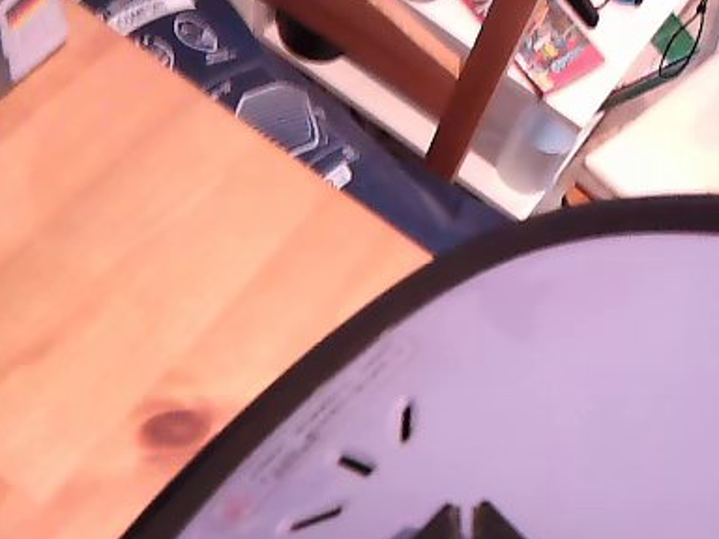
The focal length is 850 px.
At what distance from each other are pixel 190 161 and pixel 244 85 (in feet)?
0.49

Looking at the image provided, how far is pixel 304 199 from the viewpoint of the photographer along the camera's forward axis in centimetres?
45.9

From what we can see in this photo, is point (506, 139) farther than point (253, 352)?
Yes

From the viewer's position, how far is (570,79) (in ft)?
3.34

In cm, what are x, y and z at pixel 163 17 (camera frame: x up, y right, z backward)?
(16.8, -13.0, -60.0)

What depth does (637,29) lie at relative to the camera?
1.07 meters

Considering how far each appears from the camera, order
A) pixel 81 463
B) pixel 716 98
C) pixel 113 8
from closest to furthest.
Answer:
pixel 81 463 → pixel 113 8 → pixel 716 98

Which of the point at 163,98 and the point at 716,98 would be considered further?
the point at 716,98

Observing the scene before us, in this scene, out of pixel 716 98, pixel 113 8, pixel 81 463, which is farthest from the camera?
pixel 716 98

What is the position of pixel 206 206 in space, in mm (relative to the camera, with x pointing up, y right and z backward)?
(32, -78, -448)

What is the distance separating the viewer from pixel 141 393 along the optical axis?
39.7 cm

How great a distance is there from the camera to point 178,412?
0.40 metres

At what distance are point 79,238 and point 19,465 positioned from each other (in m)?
0.11

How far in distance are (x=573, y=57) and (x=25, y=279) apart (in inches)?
31.13

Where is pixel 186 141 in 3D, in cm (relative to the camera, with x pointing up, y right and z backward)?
(6.7, -9.1, -46.5)

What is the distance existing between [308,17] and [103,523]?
18.93 inches

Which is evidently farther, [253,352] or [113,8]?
[113,8]

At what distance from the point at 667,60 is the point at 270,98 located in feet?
2.98

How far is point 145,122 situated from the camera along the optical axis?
0.47 metres

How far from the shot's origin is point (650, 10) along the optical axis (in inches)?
42.74

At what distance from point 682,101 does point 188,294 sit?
0.69 m

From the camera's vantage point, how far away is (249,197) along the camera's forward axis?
45.5cm

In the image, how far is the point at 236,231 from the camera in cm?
44.4
